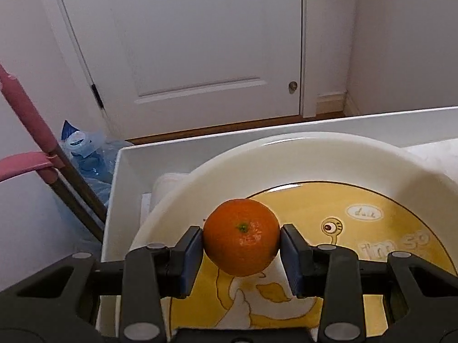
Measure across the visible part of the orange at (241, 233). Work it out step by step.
Physical span ≈ 3.4 cm
Endpoints: (241, 199), (241, 276)
Apparent span = 276 − 199 = 77 px
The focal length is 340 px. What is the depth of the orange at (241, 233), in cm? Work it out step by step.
Depth = focal length × physical span / apparent span = 340 × 3.4 / 77 = 15.0 cm
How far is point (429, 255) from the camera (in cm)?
17.0
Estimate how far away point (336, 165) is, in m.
0.205
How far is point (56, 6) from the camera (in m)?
0.863
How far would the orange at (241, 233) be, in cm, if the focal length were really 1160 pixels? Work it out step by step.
Depth = focal length × physical span / apparent span = 1160 × 3.4 / 77 = 51.2 cm
